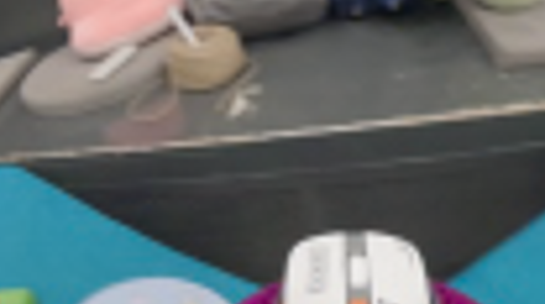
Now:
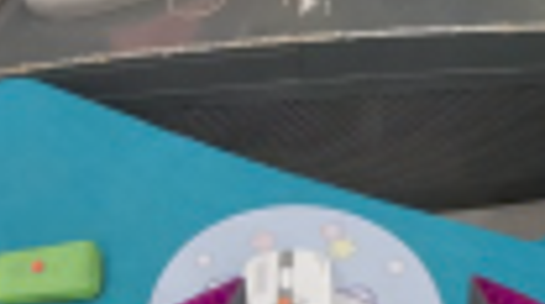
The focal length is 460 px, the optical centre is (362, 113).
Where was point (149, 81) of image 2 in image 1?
[107, 174]
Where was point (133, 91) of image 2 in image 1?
[96, 182]
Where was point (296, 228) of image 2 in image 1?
[162, 294]
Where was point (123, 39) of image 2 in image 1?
[89, 138]
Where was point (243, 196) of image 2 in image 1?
[138, 268]
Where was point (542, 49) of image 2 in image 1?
[451, 136]
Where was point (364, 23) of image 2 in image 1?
[278, 124]
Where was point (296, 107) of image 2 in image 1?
[227, 198]
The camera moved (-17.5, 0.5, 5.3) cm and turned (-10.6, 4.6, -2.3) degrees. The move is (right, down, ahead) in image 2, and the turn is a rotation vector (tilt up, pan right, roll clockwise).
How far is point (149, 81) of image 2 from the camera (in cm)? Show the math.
Same point in image 1: (107, 174)
Lens distortion: too large to triangulate
Depth by eye: about 56.1 cm
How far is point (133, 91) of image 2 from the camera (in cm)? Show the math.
Same point in image 1: (96, 182)
Lens distortion: too large to triangulate
Depth by eye: about 56.5 cm
